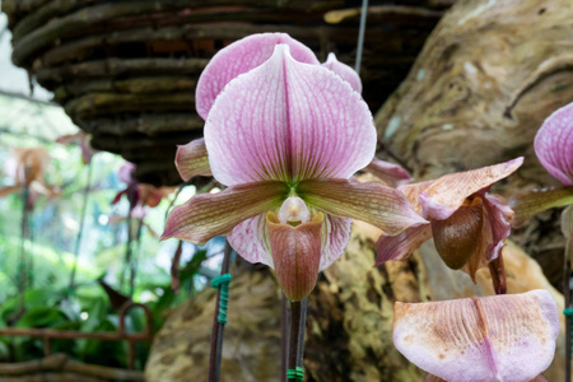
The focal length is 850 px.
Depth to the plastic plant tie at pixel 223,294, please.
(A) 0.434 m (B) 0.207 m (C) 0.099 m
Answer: (A) 0.434 m
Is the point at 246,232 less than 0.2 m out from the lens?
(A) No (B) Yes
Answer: (A) No
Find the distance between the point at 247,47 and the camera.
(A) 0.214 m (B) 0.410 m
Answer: (B) 0.410 m
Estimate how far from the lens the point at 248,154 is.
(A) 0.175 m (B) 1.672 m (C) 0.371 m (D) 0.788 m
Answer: (C) 0.371 m
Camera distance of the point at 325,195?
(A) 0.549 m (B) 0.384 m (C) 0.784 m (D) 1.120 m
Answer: (B) 0.384 m
